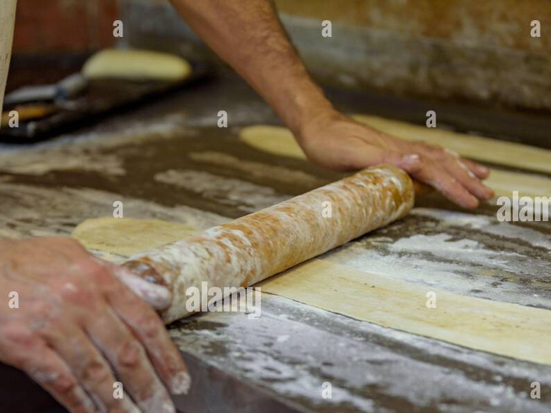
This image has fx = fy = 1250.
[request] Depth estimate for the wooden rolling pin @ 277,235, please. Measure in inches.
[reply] Close to 41.9 in.
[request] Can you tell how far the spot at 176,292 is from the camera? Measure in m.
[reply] Roughly 0.974 m from the viewpoint.
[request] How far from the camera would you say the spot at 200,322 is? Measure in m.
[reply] Roughly 1.005 m from the viewpoint.
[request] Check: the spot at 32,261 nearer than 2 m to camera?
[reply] Yes.
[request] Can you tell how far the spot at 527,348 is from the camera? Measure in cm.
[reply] It's about 95.5 cm away.
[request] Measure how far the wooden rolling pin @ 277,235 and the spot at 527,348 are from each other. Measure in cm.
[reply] It comes to 23.6 cm.
